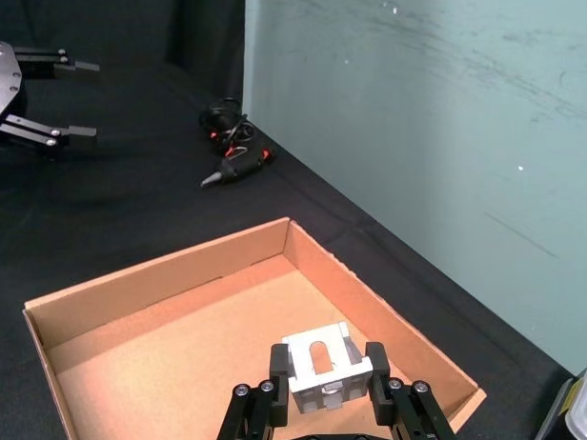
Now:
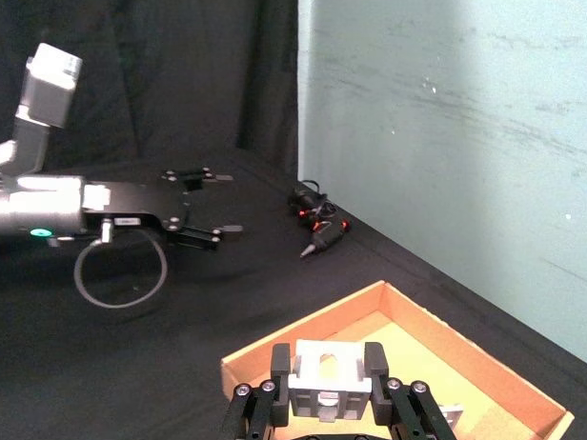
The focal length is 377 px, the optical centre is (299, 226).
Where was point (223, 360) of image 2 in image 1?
[26, 305]
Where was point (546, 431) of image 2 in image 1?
[454, 408]
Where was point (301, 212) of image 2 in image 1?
[213, 134]
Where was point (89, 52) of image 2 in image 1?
out of view
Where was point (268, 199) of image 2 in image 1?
[182, 119]
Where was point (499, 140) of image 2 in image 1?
[459, 75]
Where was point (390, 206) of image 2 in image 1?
[337, 147]
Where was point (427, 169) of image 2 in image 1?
[379, 106]
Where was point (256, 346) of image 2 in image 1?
[84, 288]
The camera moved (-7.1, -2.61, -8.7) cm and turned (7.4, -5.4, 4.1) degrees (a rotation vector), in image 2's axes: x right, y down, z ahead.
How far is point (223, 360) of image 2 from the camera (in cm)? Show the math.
Match in image 1: (26, 305)
Lens distortion: small
With the camera's turn undone = (26, 305) rotated by (-7.4, 5.4, -4.1) degrees = (76, 369)
Disparity in x = 76 - 223 = -147 px
Pixels from centre = 76 - 299 = -223 px
Depth = (focal length * move right - pixels from centre * move ahead) / disparity = (377 * (-7.1) - (-223) * (-8.7)) / (-147) = (-2676.7 - 1940.1) / (-147) = -4616.8 / (-147) = 31.4 cm
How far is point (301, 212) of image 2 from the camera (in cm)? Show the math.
Match in image 1: (213, 134)
Lens distortion: small
With the camera's turn undone = (213, 134) rotated by (-7.4, 5.4, -4.1) degrees = (247, 190)
Disparity in x = 247 - 301 = -54 px
Pixels from centre = 247 - 299 = -52 px
Depth = (focal length * move right - pixels from centre * move ahead) / disparity = (377 * (-7.1) - (-52) * (-8.7)) / (-54) = (-2676.7 - 452.4) / (-54) = -3129.1 / (-54) = 57.9 cm
